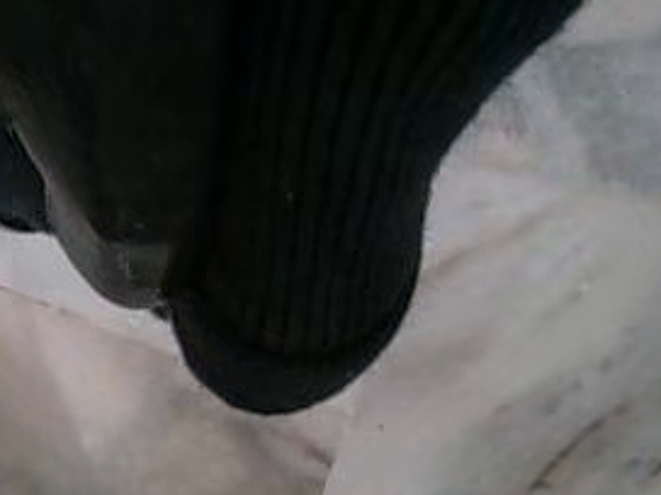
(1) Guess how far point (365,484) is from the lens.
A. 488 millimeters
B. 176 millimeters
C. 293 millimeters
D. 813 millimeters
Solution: D
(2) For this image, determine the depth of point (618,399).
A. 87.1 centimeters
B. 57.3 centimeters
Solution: A
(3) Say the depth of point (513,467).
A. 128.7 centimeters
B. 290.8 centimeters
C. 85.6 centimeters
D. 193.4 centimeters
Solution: C
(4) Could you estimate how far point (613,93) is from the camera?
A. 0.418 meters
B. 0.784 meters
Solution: B
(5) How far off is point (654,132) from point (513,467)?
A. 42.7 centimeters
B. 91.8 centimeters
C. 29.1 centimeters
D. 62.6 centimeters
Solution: C
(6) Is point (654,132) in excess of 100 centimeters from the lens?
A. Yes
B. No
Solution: B
